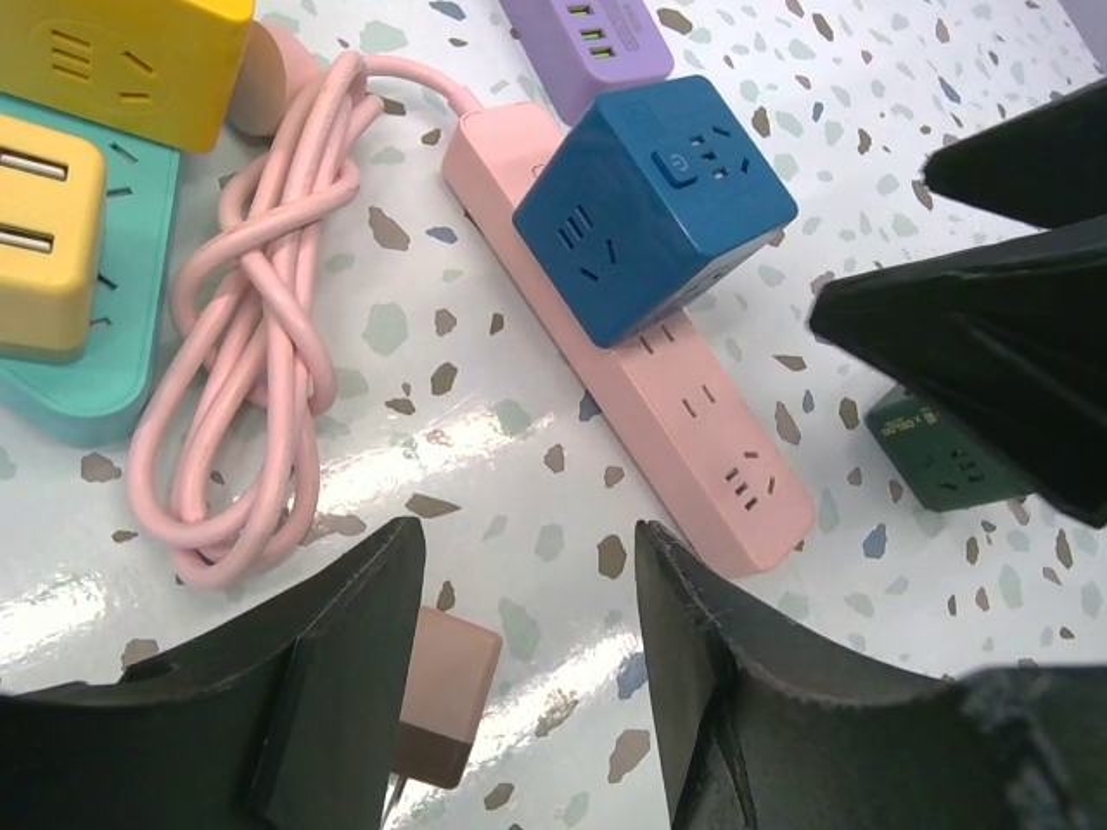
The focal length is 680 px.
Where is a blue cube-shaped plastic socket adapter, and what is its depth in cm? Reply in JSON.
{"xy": [654, 197], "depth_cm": 19.9}
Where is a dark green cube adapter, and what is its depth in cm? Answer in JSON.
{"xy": [952, 474], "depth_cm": 29.4}
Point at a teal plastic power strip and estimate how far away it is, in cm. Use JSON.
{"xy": [87, 402], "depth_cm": 17.6}
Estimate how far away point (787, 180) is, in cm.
35.2
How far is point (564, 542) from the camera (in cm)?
24.8
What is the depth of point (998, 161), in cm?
21.1
